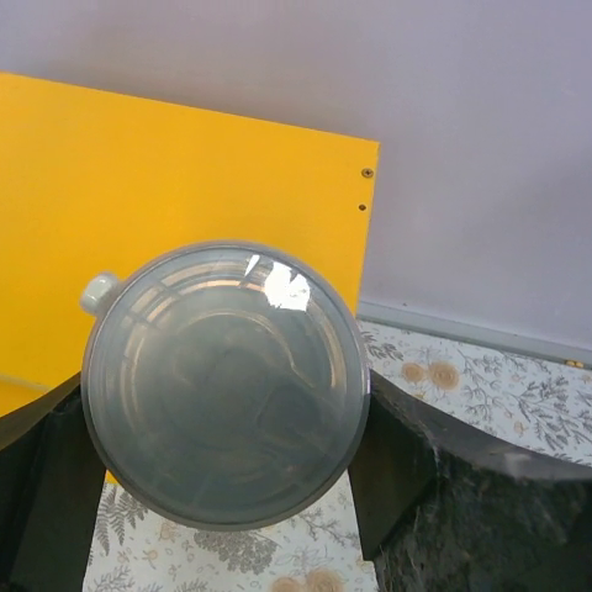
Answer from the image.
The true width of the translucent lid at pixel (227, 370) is 64 millimeters.
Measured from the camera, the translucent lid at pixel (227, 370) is 111 millimeters away.
